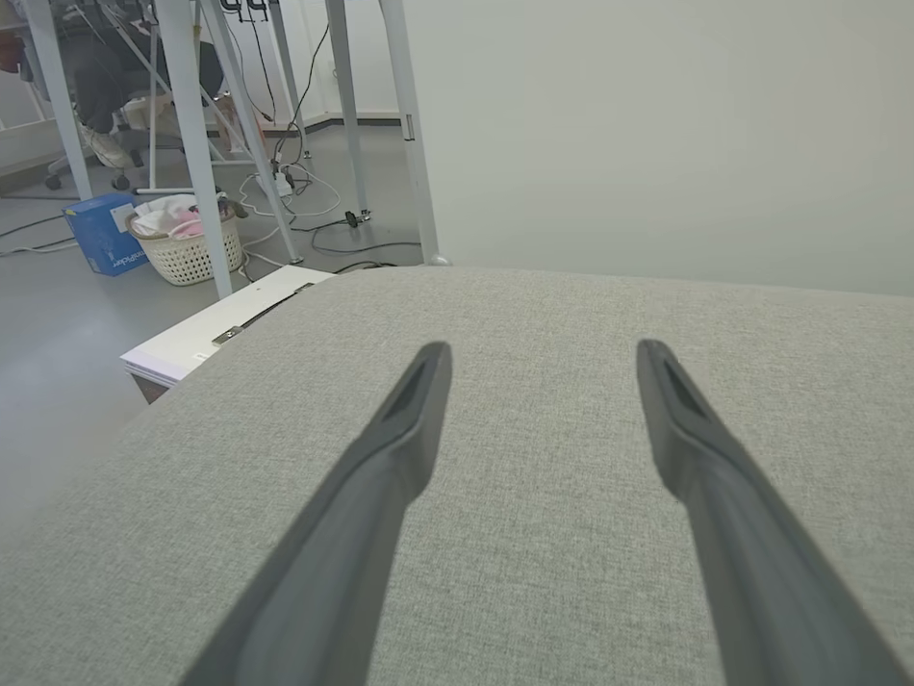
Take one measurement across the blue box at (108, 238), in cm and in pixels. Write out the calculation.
Real size ≈ 21.4 cm
Opposite edges: (95, 197), (120, 273)
Apparent size = √((120 − 95)² + (273 − 197)²) = 80 px
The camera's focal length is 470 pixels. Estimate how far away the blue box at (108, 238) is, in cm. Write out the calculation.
Depth = focal length × real size / apparent size = 470 × 21.4 / 80 = 125.7 cm
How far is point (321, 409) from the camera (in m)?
0.292
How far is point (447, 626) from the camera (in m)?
0.183
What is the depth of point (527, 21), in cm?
53.9
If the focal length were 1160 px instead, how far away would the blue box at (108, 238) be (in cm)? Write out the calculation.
Depth = focal length × real size / apparent size = 1160 × 21.4 / 80 = 310.3 cm
